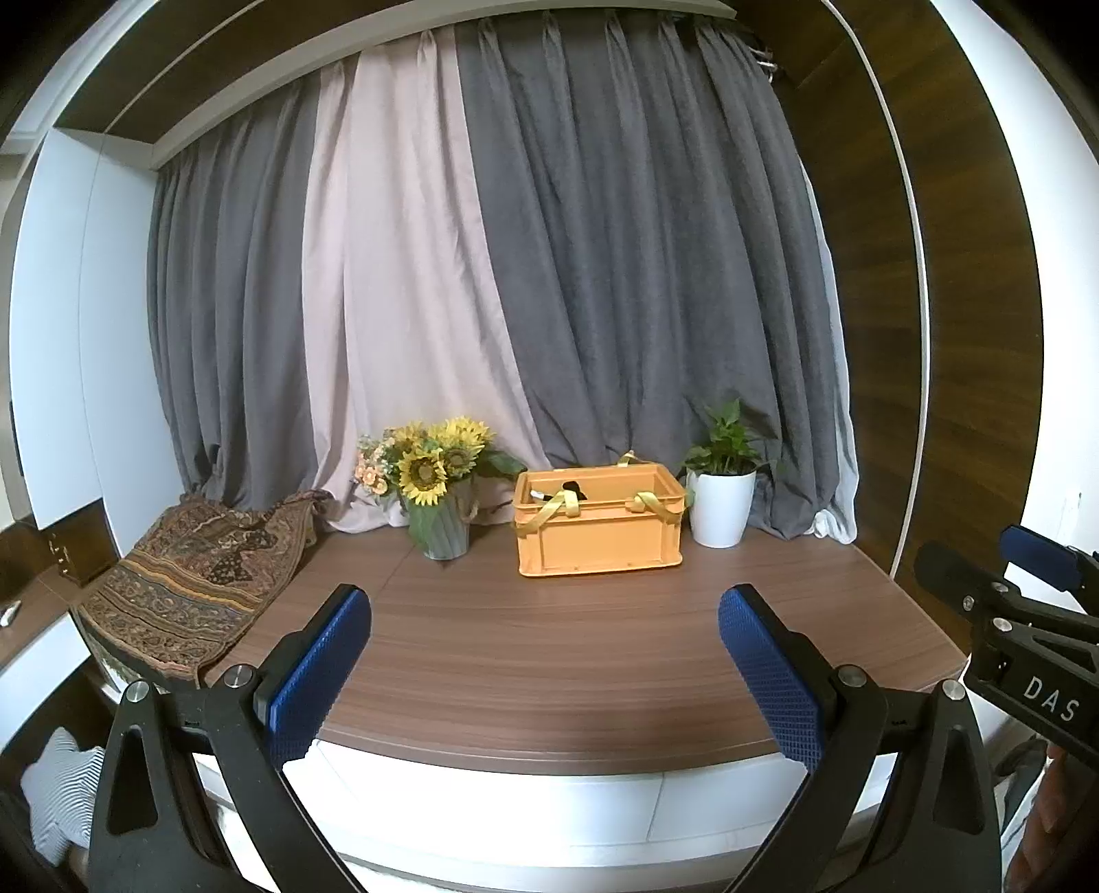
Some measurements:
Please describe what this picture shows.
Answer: A gripper with blue pads faces a brown wooden surface holding a patterned cloth, a vase of flowers, a storage container and a leafy plant, with curtains hanging behind them.
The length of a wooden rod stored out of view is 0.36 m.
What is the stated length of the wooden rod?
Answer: 0.36 m
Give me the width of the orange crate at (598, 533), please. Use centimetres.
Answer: 29.2
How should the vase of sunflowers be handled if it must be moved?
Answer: Grasp the vase firmly by its body and keep it upright so that the flowers are not disturbed.
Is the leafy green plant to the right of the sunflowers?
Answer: Yes, the leafy green plant is to the right of the sunflowers.
